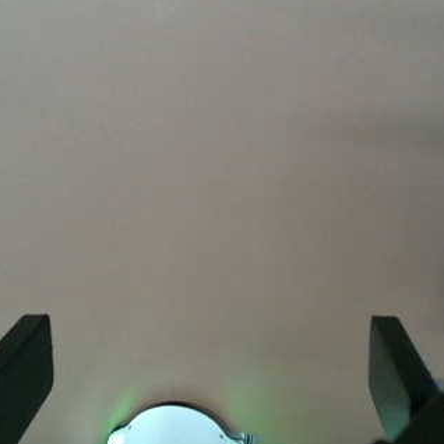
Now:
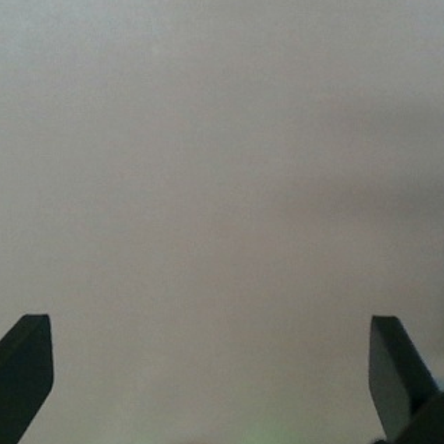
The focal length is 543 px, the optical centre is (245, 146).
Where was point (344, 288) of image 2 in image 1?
[340, 260]
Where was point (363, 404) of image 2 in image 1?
[350, 368]
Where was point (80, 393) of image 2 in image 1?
[77, 334]
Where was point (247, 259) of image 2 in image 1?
[245, 224]
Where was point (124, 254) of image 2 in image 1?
[122, 211]
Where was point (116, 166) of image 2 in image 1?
[115, 124]
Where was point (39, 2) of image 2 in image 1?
out of view
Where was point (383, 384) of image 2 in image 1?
on the gripper
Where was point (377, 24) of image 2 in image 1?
out of view
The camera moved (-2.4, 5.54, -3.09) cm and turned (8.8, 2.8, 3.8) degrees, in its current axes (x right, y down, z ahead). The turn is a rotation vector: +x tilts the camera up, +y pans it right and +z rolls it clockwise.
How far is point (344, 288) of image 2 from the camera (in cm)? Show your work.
Same point in image 1: (340, 260)
Lens distortion: small
Corrected for the turn = (340, 260) rotated by (-8.8, -2.8, -3.8) degrees = (327, 343)
Parallax in y = 343 - 288 = 55 px
Pixels from centre = 343 - 146 = 197 px
Depth = (focal length * move down - pixels from centre * move ahead) / parallax = (543 * 5.54 - 197 * (-3.09)) / 55 = (3008.22 - (-608.73)) / 55 = 3616.95 / 55 = 65.8 cm
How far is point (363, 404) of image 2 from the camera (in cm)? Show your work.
Same point in image 1: (350, 368)
Lens distortion: small
Corrected for the turn = (350, 368) rotated by (-8.8, -2.8, -3.8) degrees = (348, 463)
Parallax in y = 463 - 404 = 59 px
Pixels from centre = 463 - 146 = 317 px
Depth = (focal length * move down - pixels from centre * move ahead) / parallax = (543 * 5.54 - 317 * (-3.09)) / 59 = (3008.22 - (-979.53)) / 59 = 3987.75 / 59 = 67.6 cm
